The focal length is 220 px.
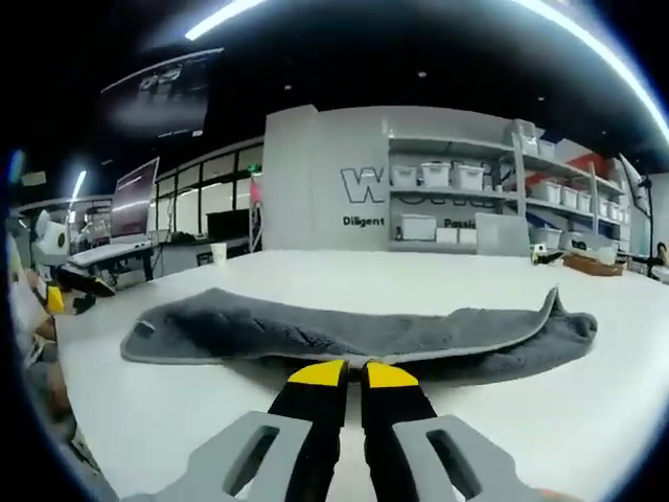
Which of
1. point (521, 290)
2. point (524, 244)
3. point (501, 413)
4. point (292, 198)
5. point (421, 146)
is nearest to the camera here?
point (501, 413)

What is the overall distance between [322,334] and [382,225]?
8.431 feet

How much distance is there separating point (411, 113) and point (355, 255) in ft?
8.44

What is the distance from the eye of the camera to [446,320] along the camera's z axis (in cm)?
30.3

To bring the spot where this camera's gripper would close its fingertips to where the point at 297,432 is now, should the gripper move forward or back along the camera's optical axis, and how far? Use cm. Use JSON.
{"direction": "back", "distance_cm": 7.6}

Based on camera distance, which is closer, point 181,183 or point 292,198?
point 292,198

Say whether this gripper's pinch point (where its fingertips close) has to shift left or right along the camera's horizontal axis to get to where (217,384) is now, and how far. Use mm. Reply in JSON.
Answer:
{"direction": "left", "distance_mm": 142}

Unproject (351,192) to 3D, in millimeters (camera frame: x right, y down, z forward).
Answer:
(68, -863, 2748)

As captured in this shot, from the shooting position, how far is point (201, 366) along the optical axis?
19.3 centimetres

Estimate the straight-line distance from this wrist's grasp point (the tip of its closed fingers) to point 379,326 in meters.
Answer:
0.18

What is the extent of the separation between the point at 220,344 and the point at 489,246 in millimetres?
1561

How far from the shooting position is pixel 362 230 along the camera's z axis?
9.210ft

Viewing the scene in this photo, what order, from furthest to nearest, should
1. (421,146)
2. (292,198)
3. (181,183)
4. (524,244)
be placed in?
(181,183) → (292,198) → (421,146) → (524,244)

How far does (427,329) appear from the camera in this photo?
281 millimetres

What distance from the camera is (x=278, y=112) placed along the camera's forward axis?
258.8 centimetres

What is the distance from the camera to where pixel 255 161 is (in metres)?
3.44

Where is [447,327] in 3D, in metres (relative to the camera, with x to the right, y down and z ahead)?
(0.144, 0.096, 0.280)

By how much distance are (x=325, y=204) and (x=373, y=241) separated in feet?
2.58

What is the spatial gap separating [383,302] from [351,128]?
286.5 centimetres

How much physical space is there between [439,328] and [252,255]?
1.02m

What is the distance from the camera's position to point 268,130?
2654mm

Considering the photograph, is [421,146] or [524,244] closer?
[524,244]

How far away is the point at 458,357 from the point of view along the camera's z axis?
209 millimetres

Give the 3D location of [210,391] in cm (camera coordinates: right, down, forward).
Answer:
(-13.3, 12.8, 15.7)

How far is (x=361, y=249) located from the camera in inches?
112.47

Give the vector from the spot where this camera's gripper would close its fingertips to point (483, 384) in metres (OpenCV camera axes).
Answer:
(0.126, 0.069, 0.036)
